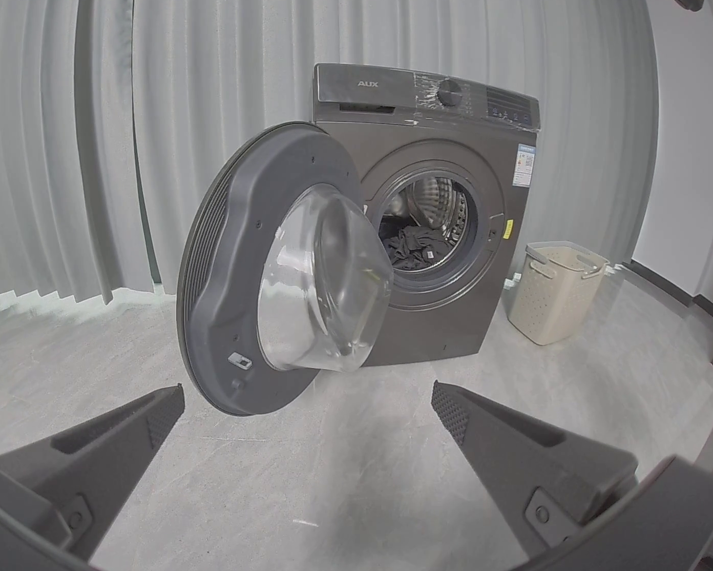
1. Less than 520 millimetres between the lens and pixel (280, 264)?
Yes
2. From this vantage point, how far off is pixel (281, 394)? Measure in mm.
About 386 millimetres
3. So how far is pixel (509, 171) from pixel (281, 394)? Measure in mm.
About 736 millimetres
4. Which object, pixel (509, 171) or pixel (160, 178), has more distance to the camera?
Pixel (160, 178)
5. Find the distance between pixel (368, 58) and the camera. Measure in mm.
About 847 millimetres
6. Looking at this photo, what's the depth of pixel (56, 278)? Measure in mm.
About 732 millimetres
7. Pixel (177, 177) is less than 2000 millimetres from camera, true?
Yes
